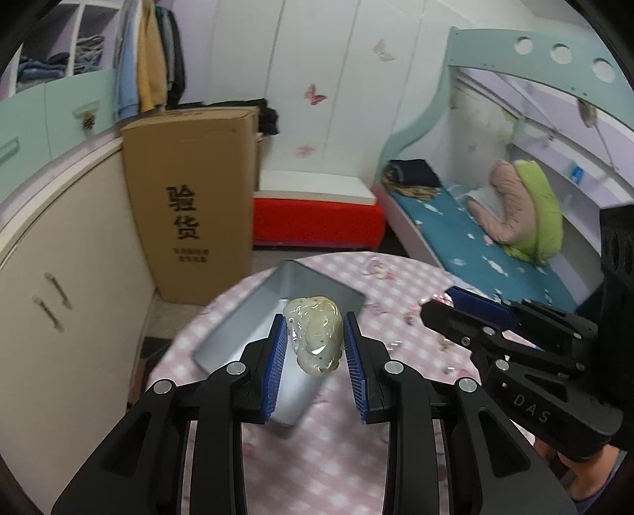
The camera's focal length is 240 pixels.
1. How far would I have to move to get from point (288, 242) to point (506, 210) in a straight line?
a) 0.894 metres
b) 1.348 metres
b
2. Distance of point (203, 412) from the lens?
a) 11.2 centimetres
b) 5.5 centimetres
b
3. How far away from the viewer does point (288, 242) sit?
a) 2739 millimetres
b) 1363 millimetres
b
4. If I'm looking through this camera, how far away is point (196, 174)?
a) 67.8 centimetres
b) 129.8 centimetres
a
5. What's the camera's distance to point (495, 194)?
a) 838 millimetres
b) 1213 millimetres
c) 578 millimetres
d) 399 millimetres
b
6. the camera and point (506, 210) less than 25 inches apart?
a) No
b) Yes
a
